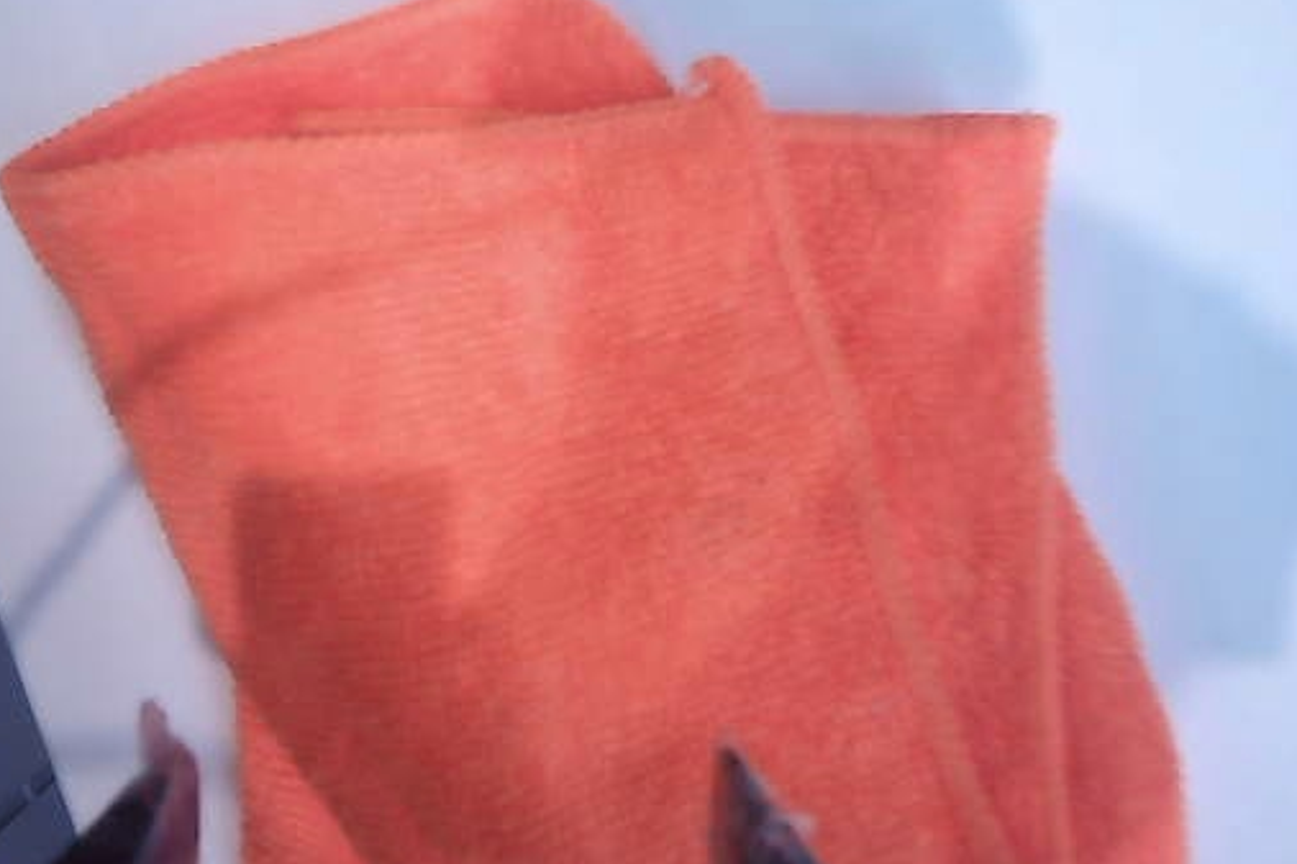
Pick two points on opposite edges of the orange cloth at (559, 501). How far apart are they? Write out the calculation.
Real span ≈ 13.6 cm
Edge pixels: (188, 576), (1046, 405)
Span in pixels = sqrt((1046 - 188)^2 + (576 - 405)^2) = 875 px
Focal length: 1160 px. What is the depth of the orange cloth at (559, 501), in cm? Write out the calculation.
Distance from the camera = focal length * real span / span in pixels = 1160 * 13.6 / 875 = 18.0 cm
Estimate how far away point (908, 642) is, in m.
0.183
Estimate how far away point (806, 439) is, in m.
0.185
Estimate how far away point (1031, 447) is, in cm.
18.7
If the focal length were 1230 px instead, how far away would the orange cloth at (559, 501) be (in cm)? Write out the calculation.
Distance from the camera = focal length * real span / span in pixels = 1230 * 13.6 / 875 = 19.1 cm
